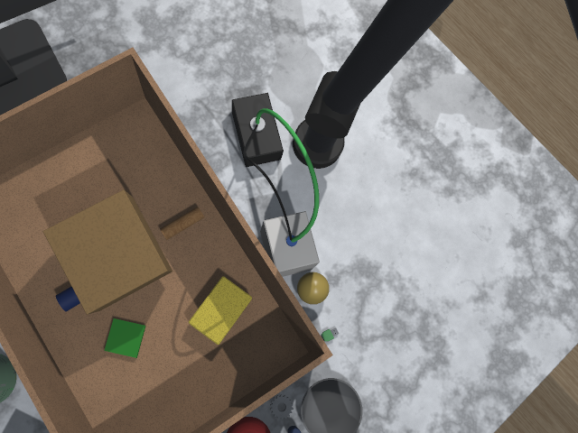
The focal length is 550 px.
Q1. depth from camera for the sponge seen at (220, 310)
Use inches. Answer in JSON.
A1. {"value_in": 38.2}

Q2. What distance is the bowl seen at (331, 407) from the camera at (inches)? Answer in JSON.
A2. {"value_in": 38.8}

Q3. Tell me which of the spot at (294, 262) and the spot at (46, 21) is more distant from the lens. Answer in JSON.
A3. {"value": "spot at (46, 21)"}

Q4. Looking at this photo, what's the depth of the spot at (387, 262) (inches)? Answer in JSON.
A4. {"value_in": 41.8}

